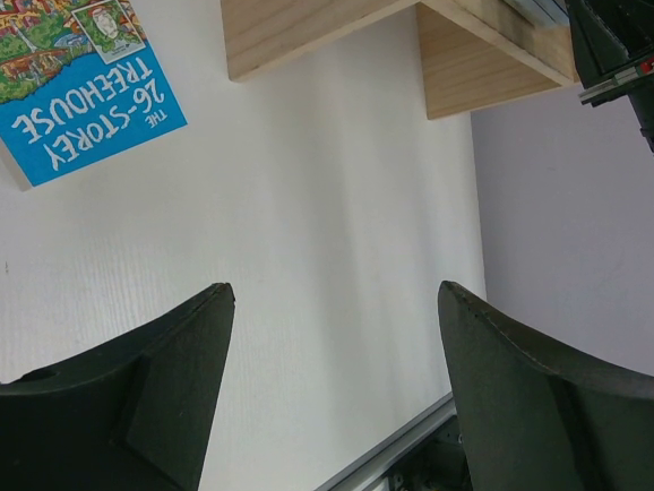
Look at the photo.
closest to lens, point x=558, y=197 or point x=484, y=345 - point x=484, y=345
point x=100, y=283 distance to camera - 32.7 centimetres
more distant of point x=384, y=222 / point x=162, y=489 - point x=384, y=222
